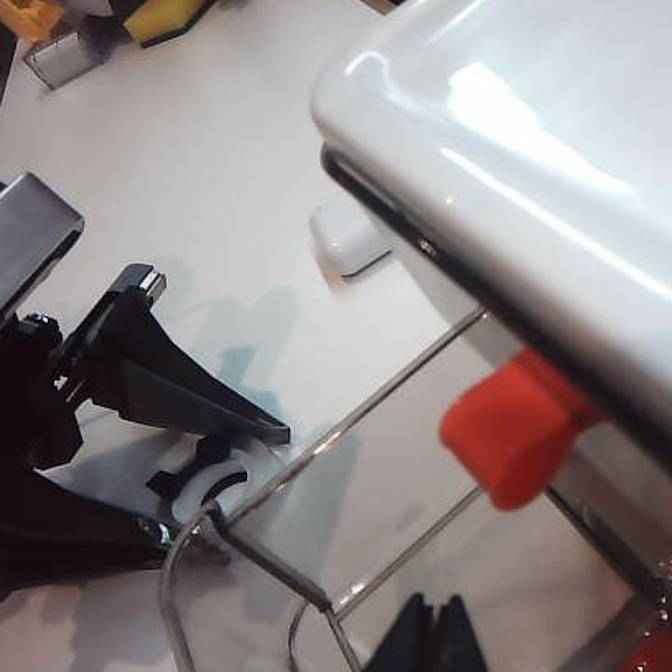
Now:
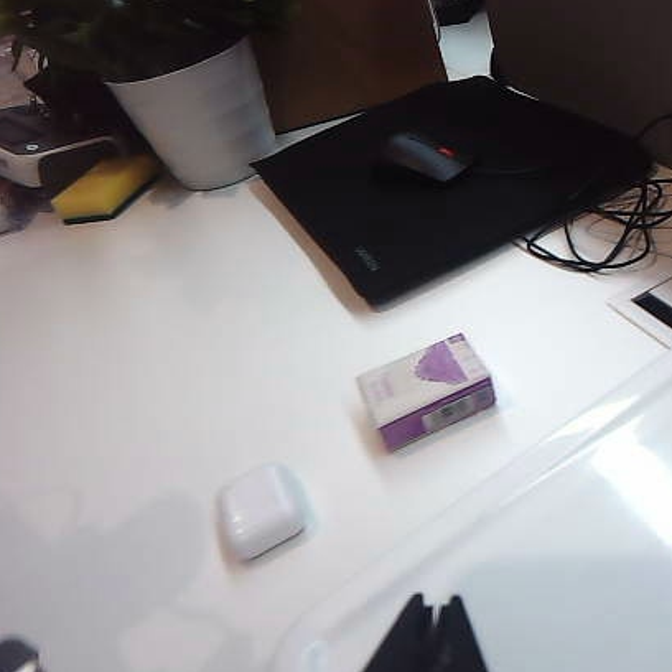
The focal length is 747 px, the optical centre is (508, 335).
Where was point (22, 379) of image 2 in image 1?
[116, 178]
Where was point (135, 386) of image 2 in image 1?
[222, 160]
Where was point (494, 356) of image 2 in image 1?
hidden
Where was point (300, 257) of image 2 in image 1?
[374, 17]
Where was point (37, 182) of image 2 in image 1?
[108, 9]
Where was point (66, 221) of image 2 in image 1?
[143, 45]
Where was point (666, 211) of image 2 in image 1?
out of view
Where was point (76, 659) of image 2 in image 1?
hidden
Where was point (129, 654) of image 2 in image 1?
[240, 376]
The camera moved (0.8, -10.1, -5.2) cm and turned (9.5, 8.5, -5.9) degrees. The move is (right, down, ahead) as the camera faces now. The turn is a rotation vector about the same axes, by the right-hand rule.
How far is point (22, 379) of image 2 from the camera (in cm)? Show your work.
Match in image 1: (116, 178)
Lens distortion: small
With the camera's turn undone = (116, 178) rotated by (-9.5, -8.5, 5.9) degrees = (-11, 248)
Disparity in y = 248 - 379 = -131 px
Pixels from centre = 248 - 335 = -87 px
Depth = (focal length * move down - pixels from centre * move ahead) / disparity = (747 * (-10.1) - (-87) * (-5.2)) / (-131) = (-7544.7 - 452.4) / (-131) = -7997.1 / (-131) = 61.0 cm
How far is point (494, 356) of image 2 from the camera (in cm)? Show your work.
Match in image 1: hidden, so can't triangulate
Depth by eye: about 50.9 cm
